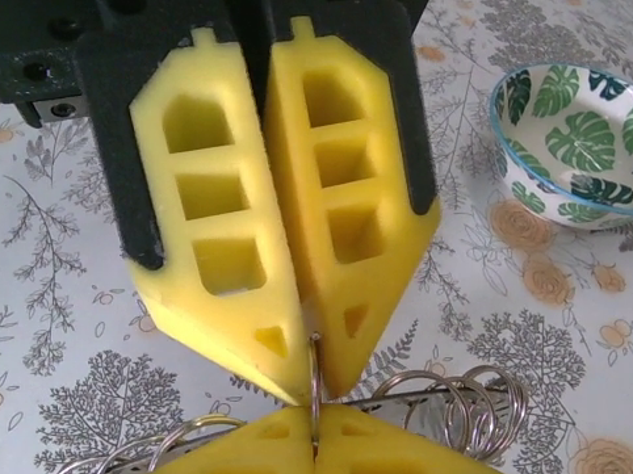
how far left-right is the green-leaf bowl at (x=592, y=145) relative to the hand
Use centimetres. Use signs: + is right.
+18.9
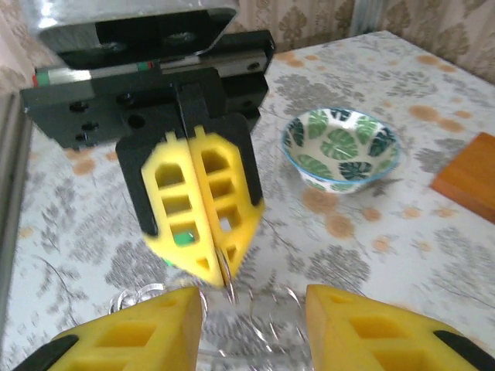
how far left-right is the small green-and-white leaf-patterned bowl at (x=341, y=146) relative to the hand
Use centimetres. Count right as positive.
+11.4
